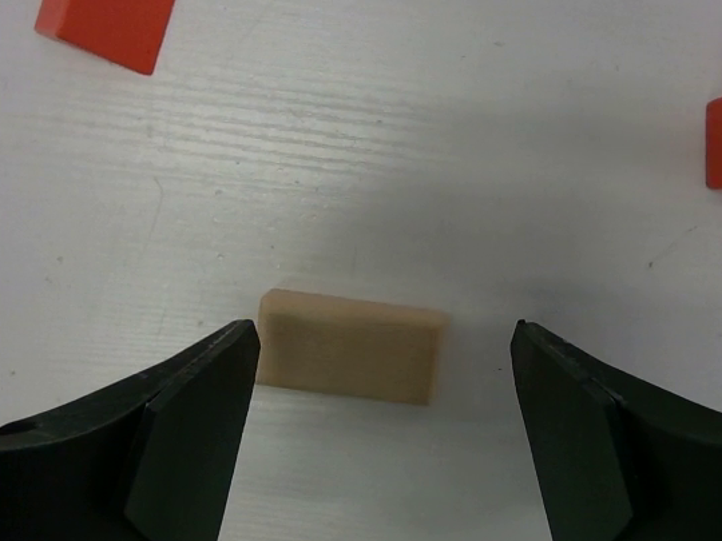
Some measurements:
What is the depth value of the tan block located at <349, 345>?
Options: 35.8 cm | 17.9 cm

17.9 cm

What distance separates the point at <714, 100> from the camera?
Options: 16.3 cm | 34.2 cm

16.3 cm

What's the depth of the point at <494, 339> in this frame?
Options: 17.9 cm | 12.1 cm

17.9 cm

